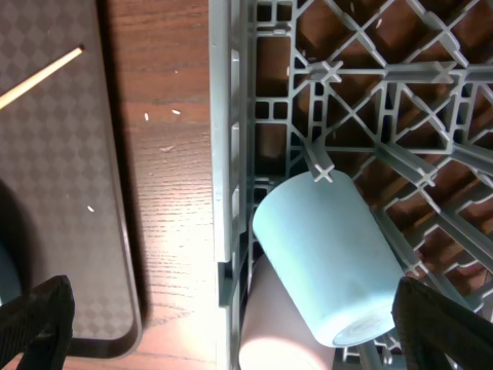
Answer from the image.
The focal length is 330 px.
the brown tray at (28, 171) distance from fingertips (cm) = 28.6
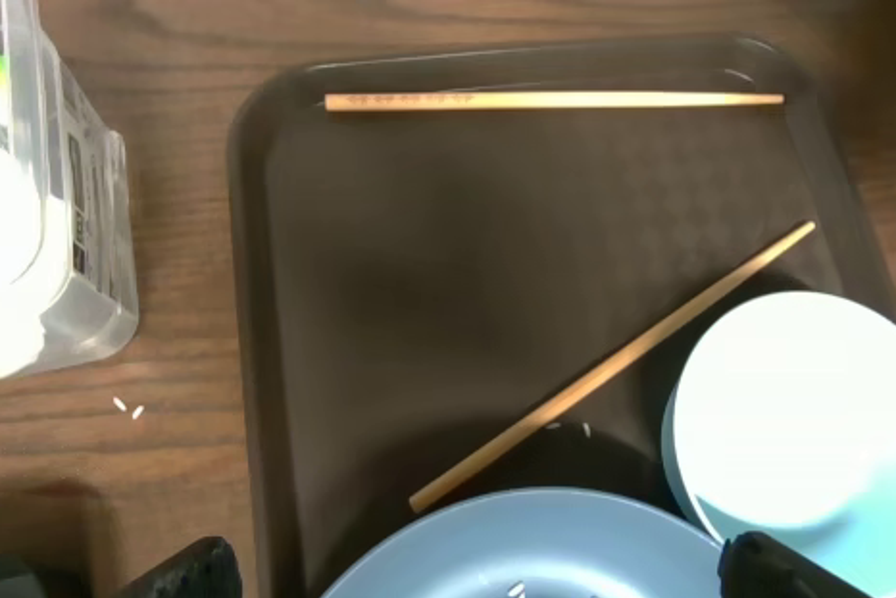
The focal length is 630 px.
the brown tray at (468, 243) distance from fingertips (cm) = 21.8
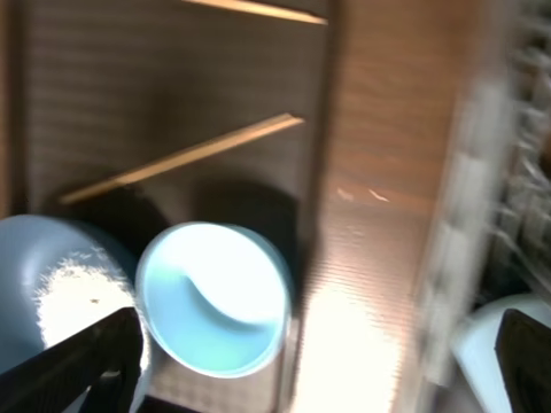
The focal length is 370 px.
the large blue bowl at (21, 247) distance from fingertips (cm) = 37.5
